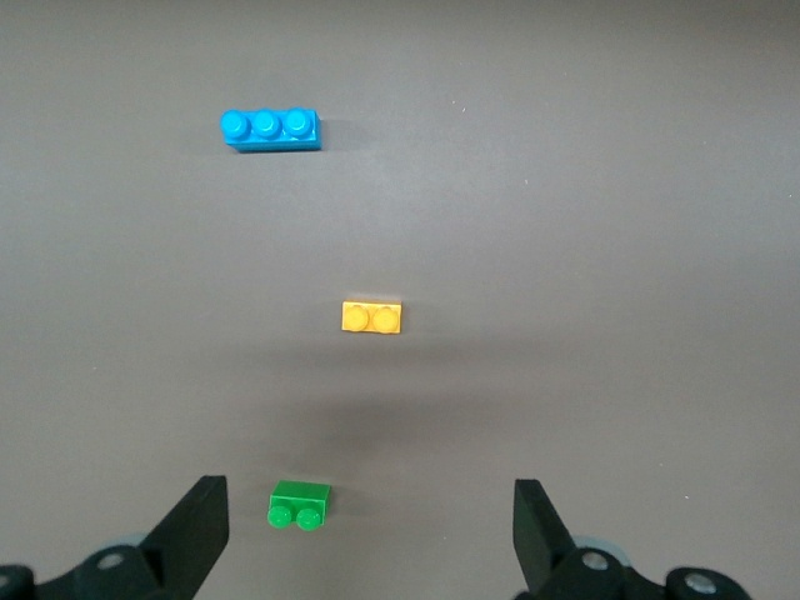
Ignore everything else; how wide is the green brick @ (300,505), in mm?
I'd say 68 millimeters.

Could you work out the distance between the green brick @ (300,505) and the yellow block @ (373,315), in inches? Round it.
That's roughly 9 inches.

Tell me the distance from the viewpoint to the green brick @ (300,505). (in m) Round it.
About 0.55 meters from the camera.

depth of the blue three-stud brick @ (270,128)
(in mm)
Maybe 486 millimeters.

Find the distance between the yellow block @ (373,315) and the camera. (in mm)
Roughly 522 millimeters from the viewpoint.

